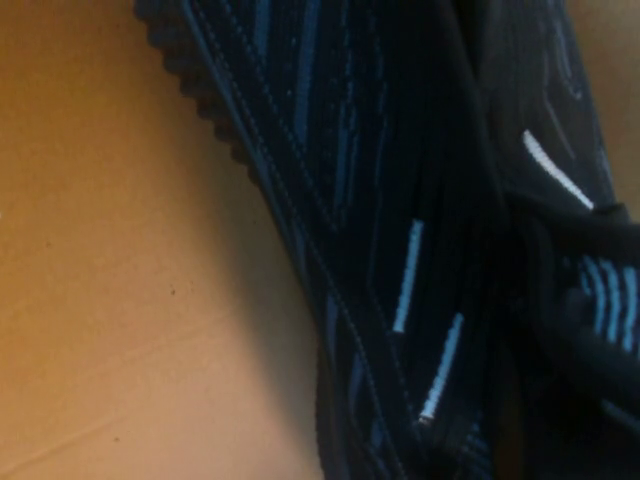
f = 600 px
<question>Let me know the depth of the spot at pixel (x=196, y=446). Report lengths in millimetres.</question>
<answer>220</answer>
<question>Find the distance between the spot at pixel (x=71, y=435) and the camera. Report lengths in millimetres.</question>
<answer>202</answer>
<question>The spot at pixel (x=83, y=325) is how far from the camera in millimetres?</question>
<answer>205</answer>
